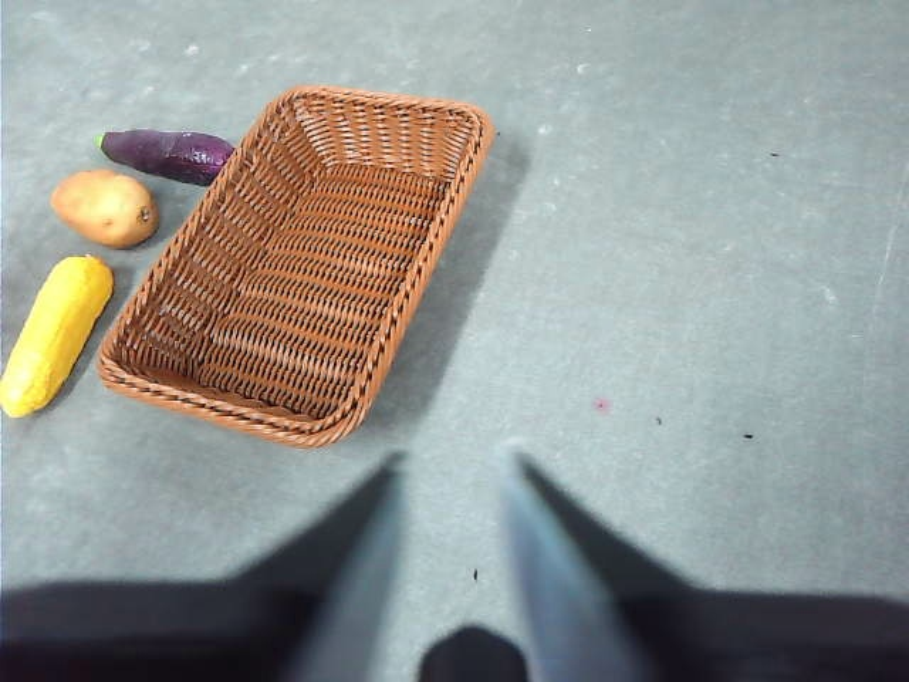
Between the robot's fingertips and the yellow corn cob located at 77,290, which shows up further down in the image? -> the robot's fingertips
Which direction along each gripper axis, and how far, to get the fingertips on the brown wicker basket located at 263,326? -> left 5.8in / down 3.5in / forward 12.8in
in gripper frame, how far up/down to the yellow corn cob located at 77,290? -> down 2.6in
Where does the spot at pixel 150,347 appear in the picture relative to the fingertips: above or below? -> above
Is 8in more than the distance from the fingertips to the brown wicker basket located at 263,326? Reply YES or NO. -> NO
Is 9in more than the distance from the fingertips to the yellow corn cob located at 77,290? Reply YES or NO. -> NO
